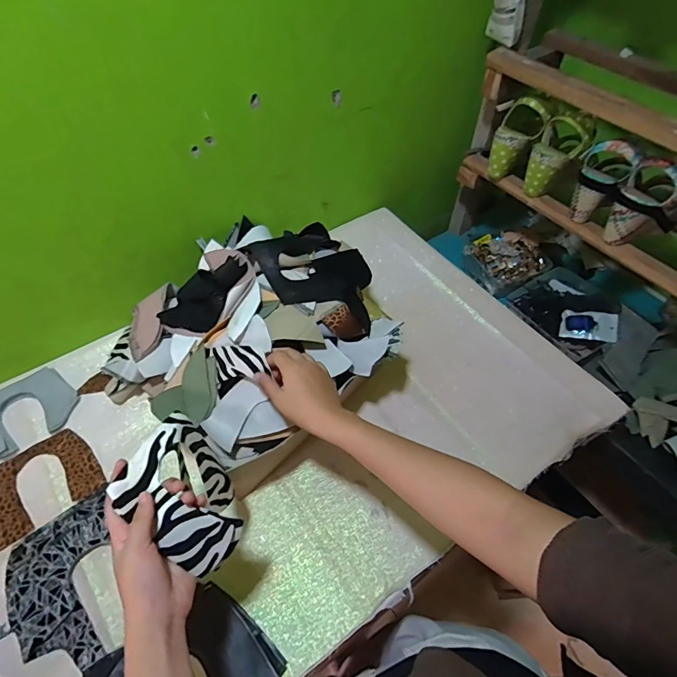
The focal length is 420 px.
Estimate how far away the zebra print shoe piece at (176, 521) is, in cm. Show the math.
Edge pixels: (135, 452), (238, 543)
True size ≈ 14.1 cm
Size in pixels = √((238 - 135)² + (543 - 452)²) = 137 px
Distance from the camera = focal length × true size / size in pixels = 420 × 14.1 / 137 = 43.2 cm
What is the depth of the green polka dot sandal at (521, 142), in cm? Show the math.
Edge pixels: (539, 99), (488, 177)
True size ≈ 17.9 cm
Size in pixels = √((539 - 488)² + (177 - 99)²) = 93 px
Distance from the camera = focal length × true size / size in pixels = 420 × 17.9 / 93 = 80.8 cm
